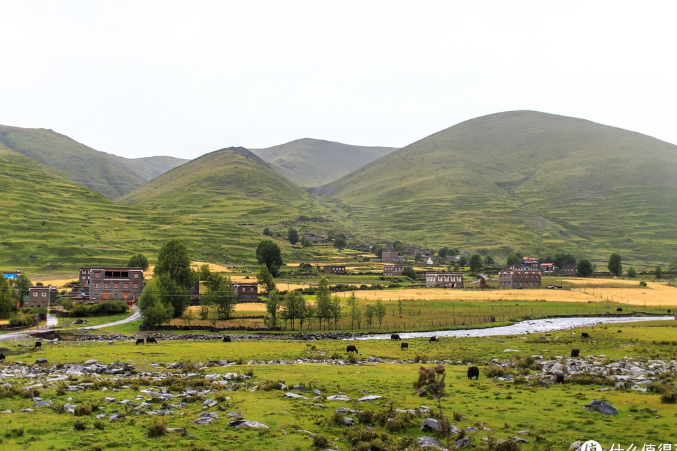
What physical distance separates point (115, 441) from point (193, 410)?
601 centimetres

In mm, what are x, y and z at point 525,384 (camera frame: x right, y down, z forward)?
(11190, 9511, 32916)

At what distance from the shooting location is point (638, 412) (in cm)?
2426

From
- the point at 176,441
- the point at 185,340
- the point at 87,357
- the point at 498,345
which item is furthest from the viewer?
the point at 185,340

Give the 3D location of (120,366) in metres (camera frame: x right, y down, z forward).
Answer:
(-16.68, 10.75, 41.59)

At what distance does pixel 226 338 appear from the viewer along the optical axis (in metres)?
70.3

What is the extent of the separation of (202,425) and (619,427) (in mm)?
16953

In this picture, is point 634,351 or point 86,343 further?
point 86,343

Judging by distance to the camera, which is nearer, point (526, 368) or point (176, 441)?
point (176, 441)

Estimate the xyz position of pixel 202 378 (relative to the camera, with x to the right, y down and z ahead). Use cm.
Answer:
(-889, 997, 3555)

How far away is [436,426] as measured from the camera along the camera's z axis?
21900 mm

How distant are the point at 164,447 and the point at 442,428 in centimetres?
1040

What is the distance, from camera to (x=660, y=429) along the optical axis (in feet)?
69.8

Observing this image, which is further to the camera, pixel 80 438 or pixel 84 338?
pixel 84 338

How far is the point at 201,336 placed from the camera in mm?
77149

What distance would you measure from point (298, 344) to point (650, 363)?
120 ft

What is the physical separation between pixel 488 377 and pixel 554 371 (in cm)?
459

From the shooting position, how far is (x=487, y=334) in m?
75.2

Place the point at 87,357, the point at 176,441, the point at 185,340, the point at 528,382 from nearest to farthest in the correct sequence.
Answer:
the point at 176,441 → the point at 528,382 → the point at 87,357 → the point at 185,340

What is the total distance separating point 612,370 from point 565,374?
3.44 metres

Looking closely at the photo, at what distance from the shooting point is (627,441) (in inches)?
796

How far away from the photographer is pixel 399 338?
2687 inches

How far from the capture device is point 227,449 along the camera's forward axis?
19735 mm
